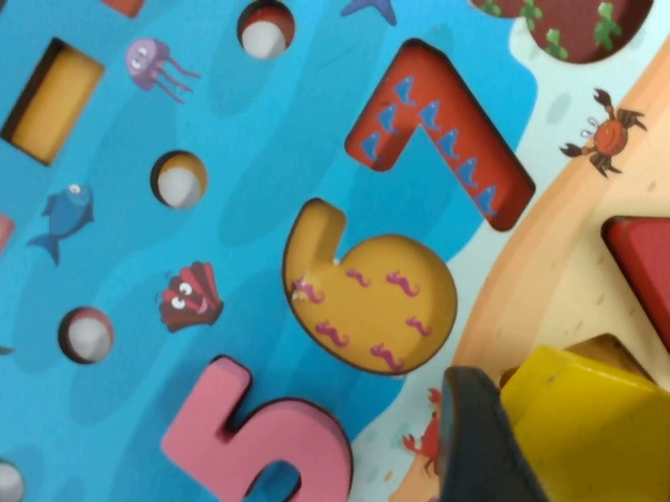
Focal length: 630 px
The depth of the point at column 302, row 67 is 0.134 meters.
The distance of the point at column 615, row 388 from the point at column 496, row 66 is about 0.067 meters.
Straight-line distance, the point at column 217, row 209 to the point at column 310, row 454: 0.054 meters.
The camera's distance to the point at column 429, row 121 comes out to 0.133 meters.
